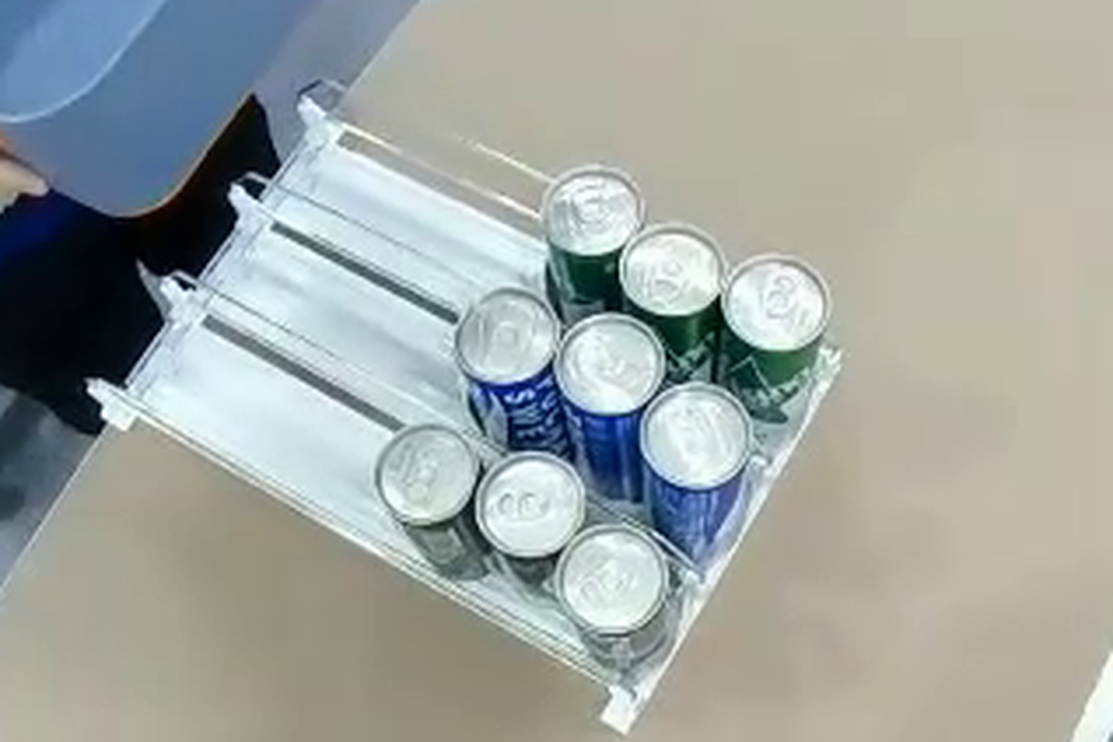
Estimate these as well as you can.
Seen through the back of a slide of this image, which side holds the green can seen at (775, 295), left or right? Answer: left
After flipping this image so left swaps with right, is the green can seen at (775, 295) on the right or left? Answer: left
